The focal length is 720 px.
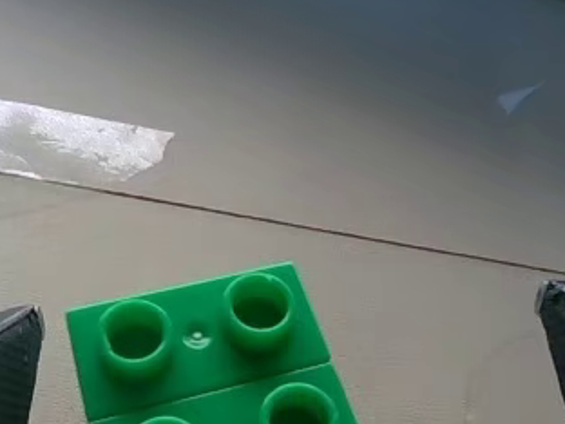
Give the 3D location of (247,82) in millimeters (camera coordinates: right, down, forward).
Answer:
(-9, -31, 178)

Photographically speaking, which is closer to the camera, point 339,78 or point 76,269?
point 76,269

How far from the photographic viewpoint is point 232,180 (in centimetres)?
15.9

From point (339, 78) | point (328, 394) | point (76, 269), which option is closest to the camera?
point (328, 394)

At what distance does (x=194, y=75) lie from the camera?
0.579ft

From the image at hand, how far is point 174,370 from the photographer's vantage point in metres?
0.10

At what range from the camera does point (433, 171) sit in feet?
0.56

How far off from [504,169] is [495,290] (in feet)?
0.11

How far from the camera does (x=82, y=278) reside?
14.0 centimetres

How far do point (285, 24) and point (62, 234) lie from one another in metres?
0.09

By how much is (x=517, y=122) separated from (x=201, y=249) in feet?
0.29

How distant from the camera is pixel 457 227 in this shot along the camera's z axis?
6.40 inches

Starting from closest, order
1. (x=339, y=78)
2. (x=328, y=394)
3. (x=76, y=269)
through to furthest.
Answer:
(x=328, y=394)
(x=76, y=269)
(x=339, y=78)

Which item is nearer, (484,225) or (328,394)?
(328,394)

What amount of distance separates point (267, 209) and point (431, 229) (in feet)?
0.12

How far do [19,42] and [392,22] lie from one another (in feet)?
0.32

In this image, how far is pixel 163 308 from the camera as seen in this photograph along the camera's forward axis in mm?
100

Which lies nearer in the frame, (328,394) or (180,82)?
(328,394)

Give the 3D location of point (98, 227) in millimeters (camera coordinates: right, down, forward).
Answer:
(-38, 3, 147)

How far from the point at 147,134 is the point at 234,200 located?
2.5 cm

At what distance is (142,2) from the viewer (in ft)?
0.62

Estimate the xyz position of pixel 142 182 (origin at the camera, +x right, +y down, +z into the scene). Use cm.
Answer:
(-3.0, -0.6, 15.5)

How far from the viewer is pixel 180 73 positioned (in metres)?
0.18
